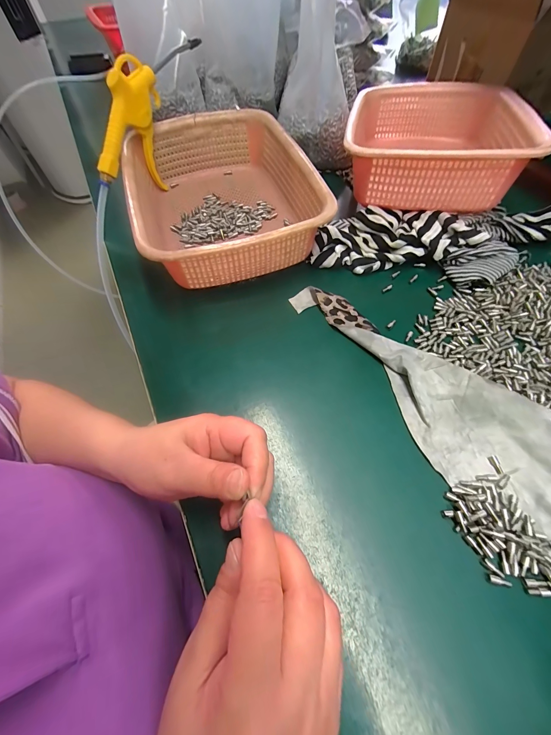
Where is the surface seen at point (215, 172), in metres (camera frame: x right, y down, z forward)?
(-0.098, -0.317, 0.462)

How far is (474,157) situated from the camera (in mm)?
296

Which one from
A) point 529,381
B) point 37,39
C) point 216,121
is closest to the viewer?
point 529,381

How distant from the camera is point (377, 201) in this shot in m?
0.363

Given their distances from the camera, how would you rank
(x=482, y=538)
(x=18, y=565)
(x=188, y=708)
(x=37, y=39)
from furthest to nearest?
(x=37, y=39), (x=482, y=538), (x=18, y=565), (x=188, y=708)

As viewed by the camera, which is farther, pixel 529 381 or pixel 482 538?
pixel 529 381

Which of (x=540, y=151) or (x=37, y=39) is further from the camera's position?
(x=37, y=39)

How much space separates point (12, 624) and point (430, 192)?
1.629ft

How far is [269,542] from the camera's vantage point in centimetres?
14.6

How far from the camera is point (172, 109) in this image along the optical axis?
465mm

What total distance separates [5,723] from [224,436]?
0.153 m

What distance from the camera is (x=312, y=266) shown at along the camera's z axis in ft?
1.182

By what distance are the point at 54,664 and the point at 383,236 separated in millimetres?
447

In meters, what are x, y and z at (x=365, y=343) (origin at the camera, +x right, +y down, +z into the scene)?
(0.092, -0.025, 0.296)

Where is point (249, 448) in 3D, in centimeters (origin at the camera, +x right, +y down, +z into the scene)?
(-1.7, 5.1, 18.2)

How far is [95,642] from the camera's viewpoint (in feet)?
0.535

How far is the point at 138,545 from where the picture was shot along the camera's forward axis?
8.30 inches

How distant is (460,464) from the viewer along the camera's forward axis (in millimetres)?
241

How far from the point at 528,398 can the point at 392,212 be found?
26.3 cm

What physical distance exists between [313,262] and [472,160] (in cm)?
18.9

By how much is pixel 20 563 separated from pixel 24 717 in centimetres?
6.4

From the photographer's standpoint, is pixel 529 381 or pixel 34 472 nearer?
pixel 34 472

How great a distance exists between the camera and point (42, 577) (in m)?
0.161
